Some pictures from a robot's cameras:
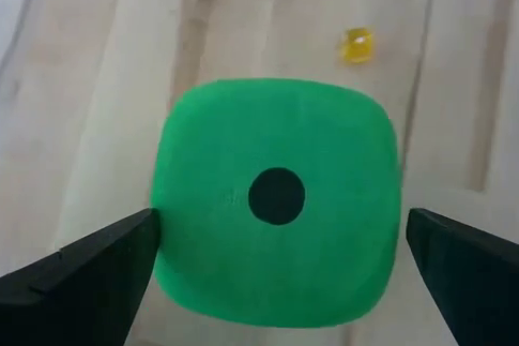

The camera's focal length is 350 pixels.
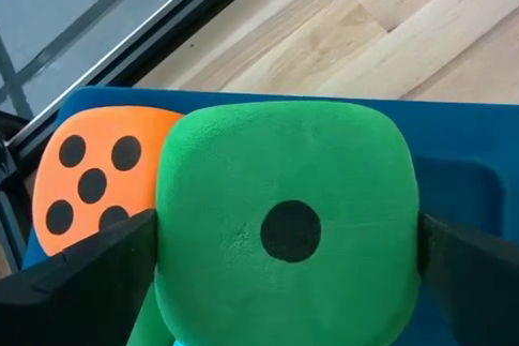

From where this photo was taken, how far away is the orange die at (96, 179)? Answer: about 162 mm
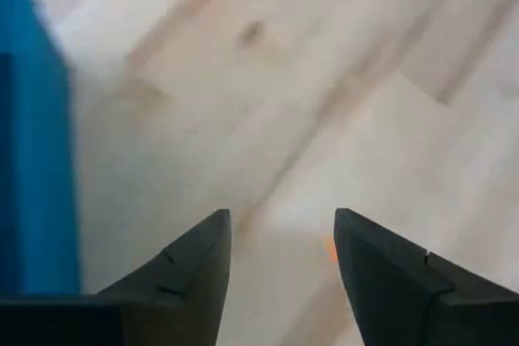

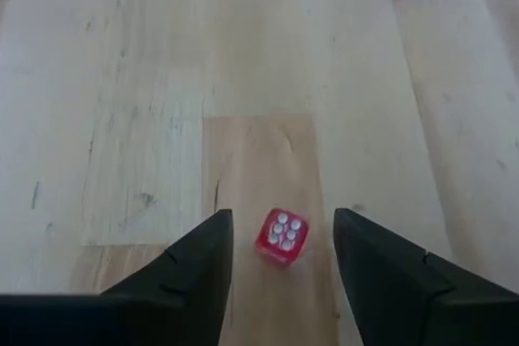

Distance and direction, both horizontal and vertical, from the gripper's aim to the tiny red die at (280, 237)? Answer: left 2 mm and down 5 mm
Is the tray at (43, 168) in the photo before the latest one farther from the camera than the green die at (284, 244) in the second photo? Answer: yep
